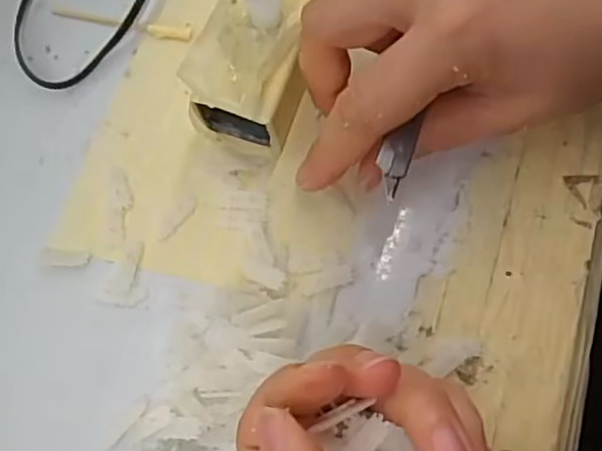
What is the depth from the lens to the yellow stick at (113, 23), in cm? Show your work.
Edges: (53, 14), (193, 35)
True size across the line of sight: about 5.8 cm
Size in the image = sqrt((193 - 53)^2 + (35 - 14)^2) = 142 px
Focal length: about 660 px
Distance = focal length * true size / size in the image = 660 * 5.8 / 142 = 27.0 cm
